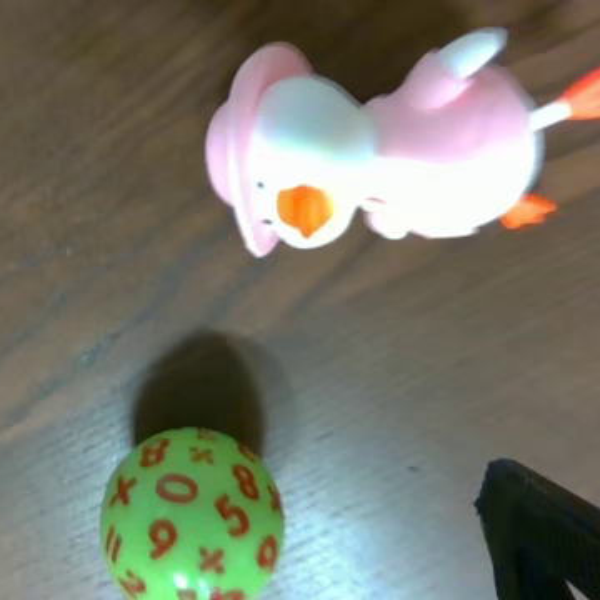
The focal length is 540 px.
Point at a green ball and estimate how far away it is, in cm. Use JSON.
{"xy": [190, 509], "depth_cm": 17.1}
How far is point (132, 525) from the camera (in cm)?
17.3
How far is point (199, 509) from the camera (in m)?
0.171
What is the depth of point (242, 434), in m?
0.227
